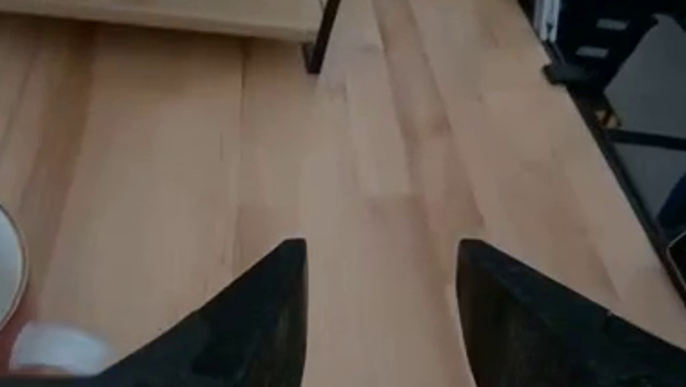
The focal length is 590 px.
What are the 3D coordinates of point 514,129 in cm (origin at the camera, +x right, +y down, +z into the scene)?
(15.7, -5.9, 53.8)

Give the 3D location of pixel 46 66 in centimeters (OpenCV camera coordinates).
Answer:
(-23.2, -9.9, 45.2)

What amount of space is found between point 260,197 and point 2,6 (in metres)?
0.245

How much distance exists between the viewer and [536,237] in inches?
18.00

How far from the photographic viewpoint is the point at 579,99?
1.962ft

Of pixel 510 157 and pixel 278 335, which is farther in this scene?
pixel 510 157

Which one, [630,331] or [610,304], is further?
[610,304]

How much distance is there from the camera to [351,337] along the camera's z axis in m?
0.363

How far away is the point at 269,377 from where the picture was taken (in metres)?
0.070

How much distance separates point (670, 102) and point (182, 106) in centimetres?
232.1

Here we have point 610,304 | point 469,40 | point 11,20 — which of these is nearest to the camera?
point 610,304

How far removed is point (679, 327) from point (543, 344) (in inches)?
16.82

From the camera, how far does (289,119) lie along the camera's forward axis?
47.7cm

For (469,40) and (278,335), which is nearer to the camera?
(278,335)

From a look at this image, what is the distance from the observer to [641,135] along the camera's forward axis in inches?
80.11

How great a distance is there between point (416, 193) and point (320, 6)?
0.638 ft

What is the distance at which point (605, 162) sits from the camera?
54.0 cm

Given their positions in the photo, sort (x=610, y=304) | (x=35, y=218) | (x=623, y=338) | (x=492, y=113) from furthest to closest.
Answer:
(x=492, y=113)
(x=610, y=304)
(x=35, y=218)
(x=623, y=338)

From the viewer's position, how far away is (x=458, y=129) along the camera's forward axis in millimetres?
519

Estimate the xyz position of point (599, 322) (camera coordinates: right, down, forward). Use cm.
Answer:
(3.2, 1.6, 7.3)

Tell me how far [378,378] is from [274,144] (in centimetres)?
19.4

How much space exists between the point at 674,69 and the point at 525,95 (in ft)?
7.484

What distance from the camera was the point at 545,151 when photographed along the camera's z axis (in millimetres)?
529
